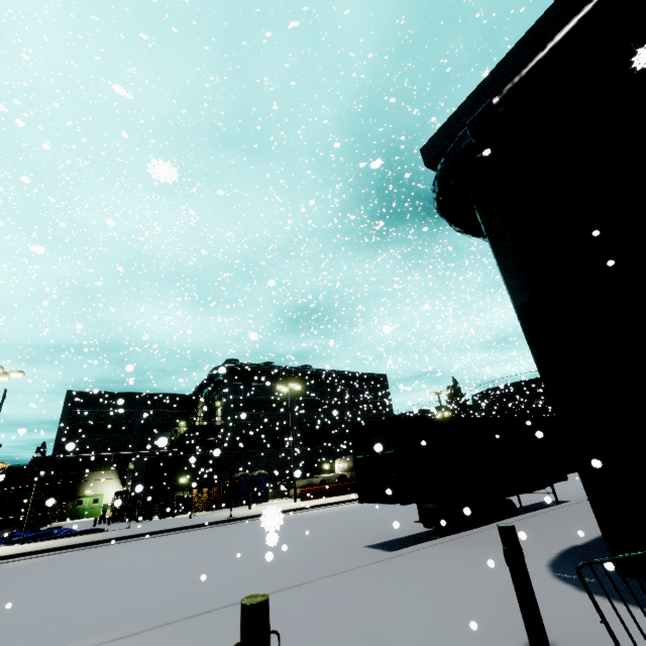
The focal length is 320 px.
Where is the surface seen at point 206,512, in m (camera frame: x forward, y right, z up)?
(28.83, -10.41, -16.89)

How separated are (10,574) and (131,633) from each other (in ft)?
38.5

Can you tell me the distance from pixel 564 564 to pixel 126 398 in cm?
5092

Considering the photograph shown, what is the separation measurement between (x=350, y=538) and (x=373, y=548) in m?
2.14

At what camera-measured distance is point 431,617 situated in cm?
450

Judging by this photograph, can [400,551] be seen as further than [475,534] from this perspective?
No

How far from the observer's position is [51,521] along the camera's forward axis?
35.2 m

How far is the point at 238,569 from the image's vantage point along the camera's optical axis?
30.0 feet

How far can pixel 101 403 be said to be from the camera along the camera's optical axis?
43.5 meters

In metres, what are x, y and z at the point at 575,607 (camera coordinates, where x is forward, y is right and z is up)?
(4.36, 3.42, -3.84)

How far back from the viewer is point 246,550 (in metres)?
11.6

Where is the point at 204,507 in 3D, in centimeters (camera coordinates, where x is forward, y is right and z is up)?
(2997, -1100, -1709)

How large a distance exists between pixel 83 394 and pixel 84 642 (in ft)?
156

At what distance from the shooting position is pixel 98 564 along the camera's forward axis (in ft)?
39.1

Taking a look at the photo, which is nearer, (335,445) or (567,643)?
(567,643)

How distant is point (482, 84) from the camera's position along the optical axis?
823cm

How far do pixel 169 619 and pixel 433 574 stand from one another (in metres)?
4.74

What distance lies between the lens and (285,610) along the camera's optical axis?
17.3 feet

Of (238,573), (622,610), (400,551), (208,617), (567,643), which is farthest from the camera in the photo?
(238,573)

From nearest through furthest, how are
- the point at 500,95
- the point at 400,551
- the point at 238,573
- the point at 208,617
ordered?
1. the point at 208,617
2. the point at 500,95
3. the point at 400,551
4. the point at 238,573

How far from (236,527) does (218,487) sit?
14.1 m

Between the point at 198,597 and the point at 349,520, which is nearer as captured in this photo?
the point at 198,597

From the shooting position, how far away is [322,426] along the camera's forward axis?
41.1 m
